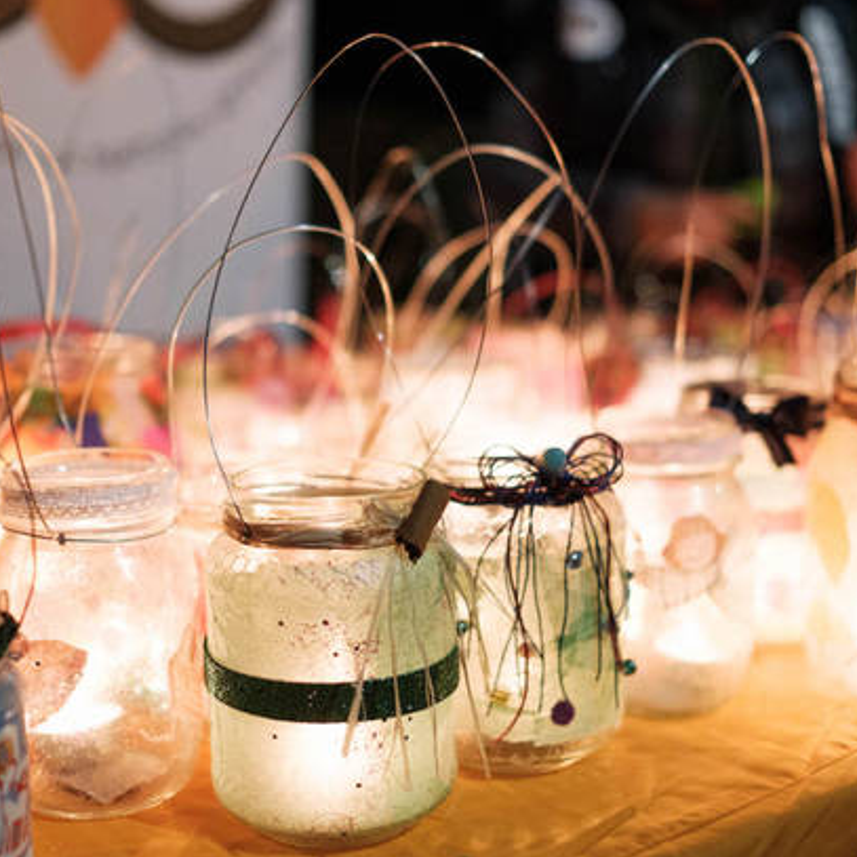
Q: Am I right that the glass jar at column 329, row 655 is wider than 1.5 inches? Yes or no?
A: Yes
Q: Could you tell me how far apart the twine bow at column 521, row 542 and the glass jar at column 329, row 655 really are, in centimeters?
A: 9.2 centimeters
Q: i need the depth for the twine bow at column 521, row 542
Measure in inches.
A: 23.6 inches
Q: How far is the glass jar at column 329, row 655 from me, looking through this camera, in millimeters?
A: 549 millimeters
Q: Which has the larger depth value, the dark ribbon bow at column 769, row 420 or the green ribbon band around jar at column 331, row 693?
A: The dark ribbon bow
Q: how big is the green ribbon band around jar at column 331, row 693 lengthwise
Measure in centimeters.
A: 8.2 centimeters
